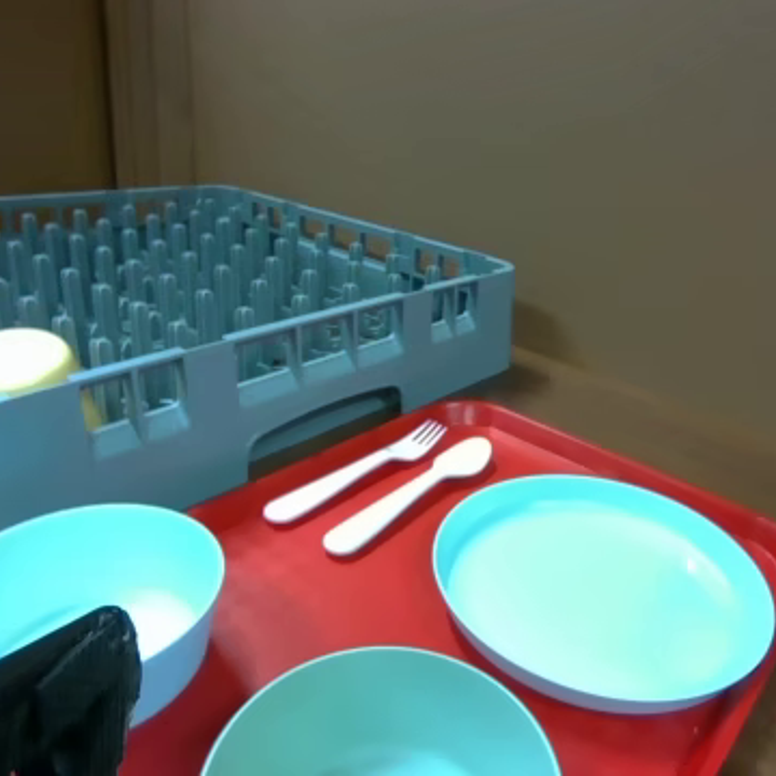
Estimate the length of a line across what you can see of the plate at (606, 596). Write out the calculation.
Physical size ≈ 18.0 cm
Opposite edges: (435, 539), (769, 650)
Size in pixels = √((769 - 435)² + (650 - 539)²) = 352 px
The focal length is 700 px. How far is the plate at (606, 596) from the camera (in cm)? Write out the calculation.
Distance from the camera = focal length × physical size / size in pixels = 700 × 18.0 / 352 = 35.8 cm
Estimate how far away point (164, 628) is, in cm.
33.0
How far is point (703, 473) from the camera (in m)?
0.54
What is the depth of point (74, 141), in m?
0.91
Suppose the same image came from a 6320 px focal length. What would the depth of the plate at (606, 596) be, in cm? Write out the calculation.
Distance from the camera = focal length × physical size / size in pixels = 6320 × 18.0 / 352 = 323.2 cm
